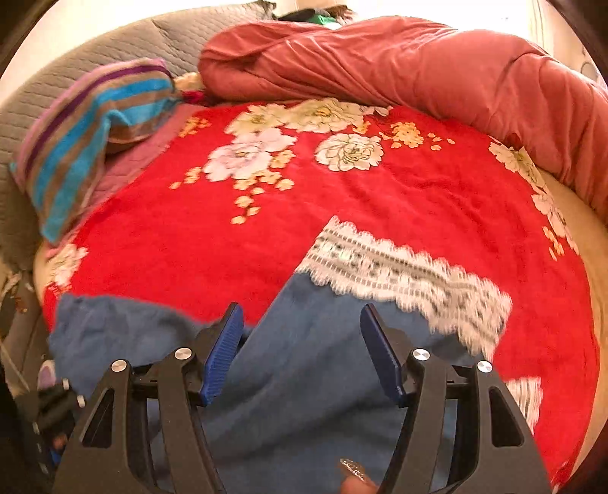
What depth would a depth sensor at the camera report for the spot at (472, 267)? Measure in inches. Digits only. 7.4
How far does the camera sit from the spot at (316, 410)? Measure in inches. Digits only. 4.9
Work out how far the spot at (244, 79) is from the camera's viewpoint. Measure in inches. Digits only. 21.3
